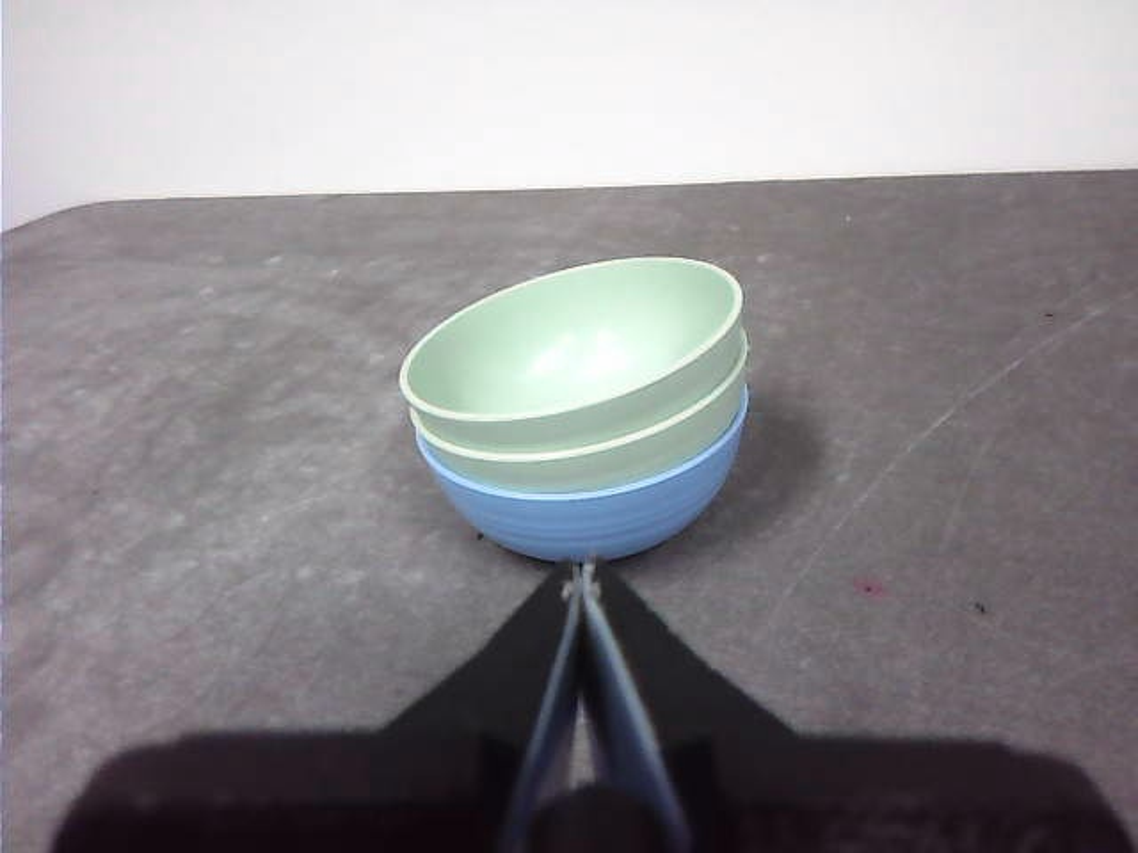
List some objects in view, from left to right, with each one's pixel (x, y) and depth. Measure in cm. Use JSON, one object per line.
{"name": "light green bowl", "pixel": [598, 352], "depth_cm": 36.5}
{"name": "blue bowl", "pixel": [617, 521], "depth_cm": 28.4}
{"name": "light green bowl", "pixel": [642, 454], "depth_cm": 27.1}

